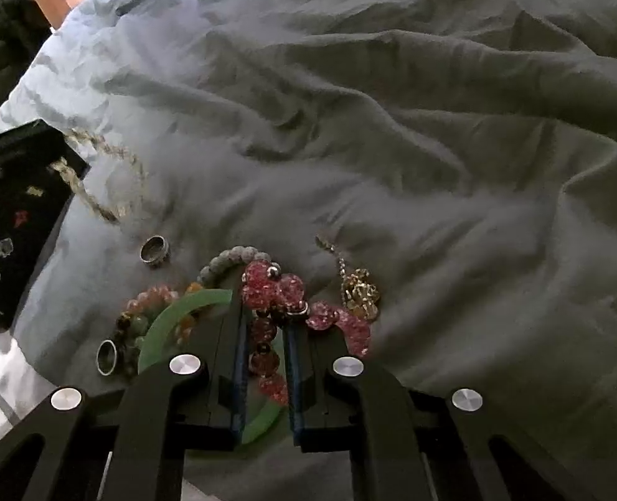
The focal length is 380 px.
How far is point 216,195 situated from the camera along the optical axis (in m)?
0.214

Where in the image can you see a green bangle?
[181, 313]

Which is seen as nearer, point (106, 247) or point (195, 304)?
point (195, 304)

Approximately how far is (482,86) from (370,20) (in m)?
0.099

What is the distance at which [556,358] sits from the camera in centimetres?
8.9

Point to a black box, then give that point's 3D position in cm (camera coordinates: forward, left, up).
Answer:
[10,245], at (24.5, 24.0, -0.4)

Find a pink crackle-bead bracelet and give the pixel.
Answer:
(277, 289)

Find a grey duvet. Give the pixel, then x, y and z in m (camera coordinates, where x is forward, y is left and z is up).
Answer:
(455,108), at (0.175, -0.076, 0.069)

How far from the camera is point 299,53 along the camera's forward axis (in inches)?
8.39

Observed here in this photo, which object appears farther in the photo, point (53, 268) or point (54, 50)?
point (54, 50)

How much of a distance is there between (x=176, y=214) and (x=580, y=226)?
0.211 meters

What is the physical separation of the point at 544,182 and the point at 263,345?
0.133 metres

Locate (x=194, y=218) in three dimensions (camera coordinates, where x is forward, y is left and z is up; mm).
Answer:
(216, 66, 18)

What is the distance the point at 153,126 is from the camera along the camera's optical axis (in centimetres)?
27.8

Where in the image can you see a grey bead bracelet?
(225,261)

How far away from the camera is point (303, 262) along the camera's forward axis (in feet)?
0.581

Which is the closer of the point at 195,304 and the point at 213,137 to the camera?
the point at 195,304

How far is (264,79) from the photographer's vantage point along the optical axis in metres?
0.237

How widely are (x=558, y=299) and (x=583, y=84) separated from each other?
102mm

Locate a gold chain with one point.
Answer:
(358, 289)

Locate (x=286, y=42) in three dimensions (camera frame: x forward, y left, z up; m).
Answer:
(0.219, 0.012, 0.132)

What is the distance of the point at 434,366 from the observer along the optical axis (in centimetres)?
12.8

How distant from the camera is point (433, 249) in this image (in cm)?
15.4
